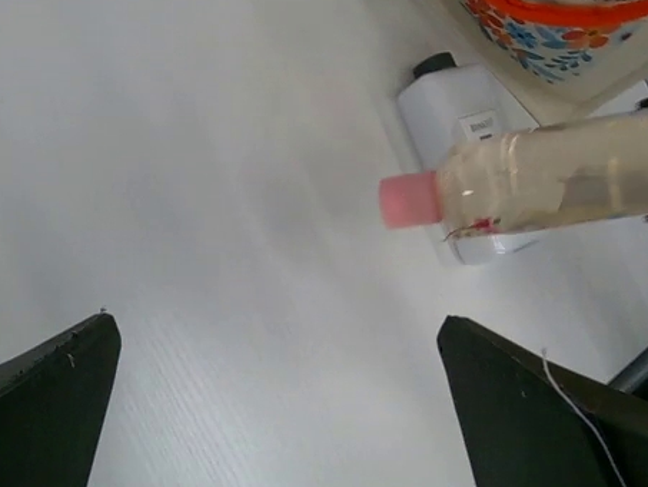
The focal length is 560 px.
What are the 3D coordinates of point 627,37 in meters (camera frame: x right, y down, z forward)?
(0.248, -0.168, 0.473)

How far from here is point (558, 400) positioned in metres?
0.091

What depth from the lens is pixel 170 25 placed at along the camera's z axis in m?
0.413

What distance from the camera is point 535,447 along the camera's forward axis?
0.098 meters

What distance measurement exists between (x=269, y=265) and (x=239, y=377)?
8.3cm

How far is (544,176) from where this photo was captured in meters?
0.259

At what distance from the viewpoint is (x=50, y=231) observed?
13.44 inches

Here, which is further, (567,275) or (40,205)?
(567,275)

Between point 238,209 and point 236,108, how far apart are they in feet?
0.264

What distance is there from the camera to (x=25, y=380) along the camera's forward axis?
9.3 cm

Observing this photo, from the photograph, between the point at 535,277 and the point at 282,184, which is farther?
the point at 535,277

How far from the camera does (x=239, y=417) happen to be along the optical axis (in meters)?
0.372

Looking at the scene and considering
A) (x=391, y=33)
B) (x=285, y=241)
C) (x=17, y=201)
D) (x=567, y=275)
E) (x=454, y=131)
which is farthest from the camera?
(x=567, y=275)

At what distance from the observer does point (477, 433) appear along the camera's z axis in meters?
0.127

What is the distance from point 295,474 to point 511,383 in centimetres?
31.0

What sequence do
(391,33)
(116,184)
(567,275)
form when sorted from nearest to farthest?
(116,184)
(391,33)
(567,275)

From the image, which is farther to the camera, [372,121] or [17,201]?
[372,121]

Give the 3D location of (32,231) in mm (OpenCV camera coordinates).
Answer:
(-182, -8, 336)

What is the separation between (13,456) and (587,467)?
0.090 meters

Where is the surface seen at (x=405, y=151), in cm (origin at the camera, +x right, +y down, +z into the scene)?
(7.0, -8.0, 49.2)

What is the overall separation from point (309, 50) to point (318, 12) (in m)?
0.041

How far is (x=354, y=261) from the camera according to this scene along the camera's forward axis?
0.443 m

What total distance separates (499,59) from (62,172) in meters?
0.422
